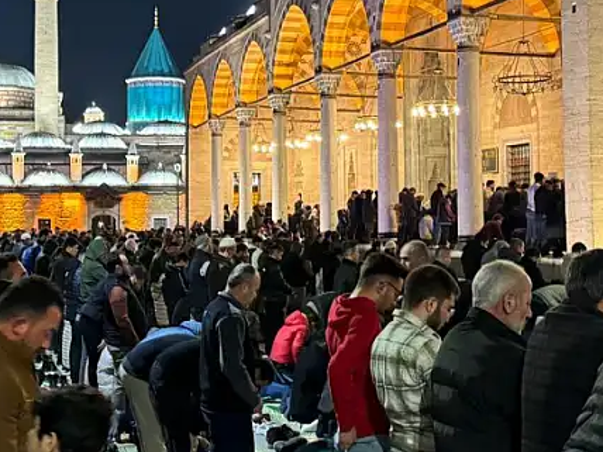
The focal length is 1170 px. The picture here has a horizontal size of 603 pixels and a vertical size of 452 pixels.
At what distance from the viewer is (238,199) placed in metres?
34.3

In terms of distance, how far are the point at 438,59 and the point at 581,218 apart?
1130 cm

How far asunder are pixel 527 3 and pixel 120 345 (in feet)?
53.2

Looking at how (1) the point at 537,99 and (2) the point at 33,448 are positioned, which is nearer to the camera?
(2) the point at 33,448

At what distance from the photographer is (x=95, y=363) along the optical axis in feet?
28.4

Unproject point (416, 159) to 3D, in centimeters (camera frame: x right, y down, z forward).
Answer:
(252, -147, 2605)

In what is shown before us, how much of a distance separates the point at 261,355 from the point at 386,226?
14.3 m

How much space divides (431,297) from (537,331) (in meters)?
0.64

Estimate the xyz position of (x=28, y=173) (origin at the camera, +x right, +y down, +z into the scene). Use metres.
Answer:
(-11.67, -2.21, 49.29)

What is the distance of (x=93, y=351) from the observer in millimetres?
8441

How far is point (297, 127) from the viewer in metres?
32.6

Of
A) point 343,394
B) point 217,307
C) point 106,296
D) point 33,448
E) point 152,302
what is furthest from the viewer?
point 152,302

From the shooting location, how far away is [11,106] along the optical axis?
193ft

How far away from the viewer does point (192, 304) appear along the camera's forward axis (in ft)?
30.3

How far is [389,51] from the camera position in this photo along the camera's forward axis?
64.7 feet

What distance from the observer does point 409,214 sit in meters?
20.1

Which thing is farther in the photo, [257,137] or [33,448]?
[257,137]

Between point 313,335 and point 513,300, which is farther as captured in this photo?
point 313,335

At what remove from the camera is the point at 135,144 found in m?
54.6

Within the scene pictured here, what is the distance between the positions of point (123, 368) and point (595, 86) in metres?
8.73

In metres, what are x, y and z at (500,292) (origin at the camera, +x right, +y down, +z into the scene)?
(0.64, 0.21, 3.86)

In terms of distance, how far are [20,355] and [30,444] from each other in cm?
73

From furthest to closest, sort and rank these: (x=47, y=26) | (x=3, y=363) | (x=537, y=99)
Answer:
(x=47, y=26), (x=537, y=99), (x=3, y=363)
